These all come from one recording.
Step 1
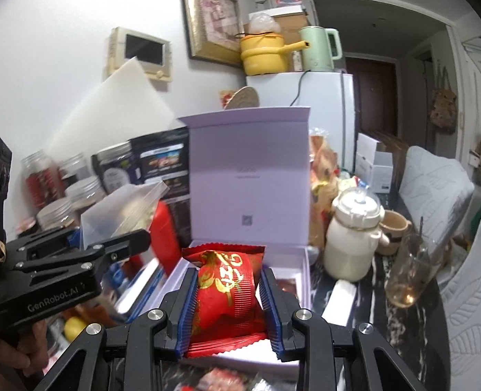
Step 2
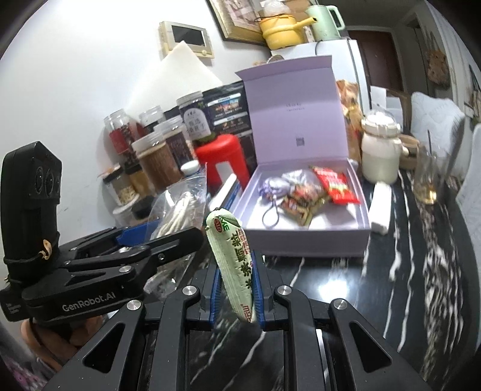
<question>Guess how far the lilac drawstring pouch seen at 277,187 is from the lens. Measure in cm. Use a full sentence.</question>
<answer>The image puts the lilac drawstring pouch seen at 277,187 at a depth of 39.0 centimetres.</answer>
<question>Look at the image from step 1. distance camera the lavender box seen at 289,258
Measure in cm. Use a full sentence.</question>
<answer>Looking through the camera, the lavender box seen at 289,258 is about 37.5 centimetres away.</answer>
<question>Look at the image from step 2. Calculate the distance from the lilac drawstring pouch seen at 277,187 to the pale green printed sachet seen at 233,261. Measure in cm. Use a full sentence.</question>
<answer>Taking depth into account, the lilac drawstring pouch seen at 277,187 and the pale green printed sachet seen at 233,261 are 31.6 centimetres apart.</answer>
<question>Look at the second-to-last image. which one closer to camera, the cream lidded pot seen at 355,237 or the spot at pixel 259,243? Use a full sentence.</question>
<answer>Of the cream lidded pot seen at 355,237 and the spot at pixel 259,243, the lower depth value goes to the cream lidded pot seen at 355,237.</answer>
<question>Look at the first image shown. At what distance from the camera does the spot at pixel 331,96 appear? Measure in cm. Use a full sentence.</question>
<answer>In camera coordinates, the spot at pixel 331,96 has a depth of 82.0 centimetres.</answer>
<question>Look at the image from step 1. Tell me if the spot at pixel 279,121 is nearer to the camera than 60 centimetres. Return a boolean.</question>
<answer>True</answer>
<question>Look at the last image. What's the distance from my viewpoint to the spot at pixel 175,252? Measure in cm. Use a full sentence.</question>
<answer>The depth of the spot at pixel 175,252 is 11.5 centimetres.</answer>
